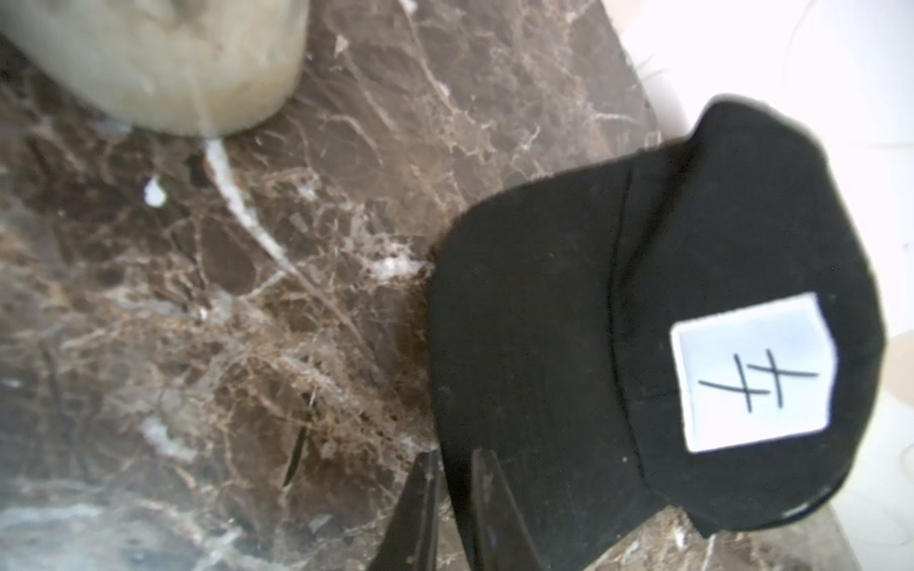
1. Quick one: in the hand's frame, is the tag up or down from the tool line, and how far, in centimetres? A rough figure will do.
2 centimeters up
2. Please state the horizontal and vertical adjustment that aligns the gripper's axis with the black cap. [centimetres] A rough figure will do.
5 centimeters right; 4 centimeters up
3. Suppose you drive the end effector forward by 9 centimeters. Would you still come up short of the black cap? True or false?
false
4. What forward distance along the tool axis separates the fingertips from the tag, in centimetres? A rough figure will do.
2 centimeters
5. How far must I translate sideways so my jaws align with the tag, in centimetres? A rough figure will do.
10 centimeters right
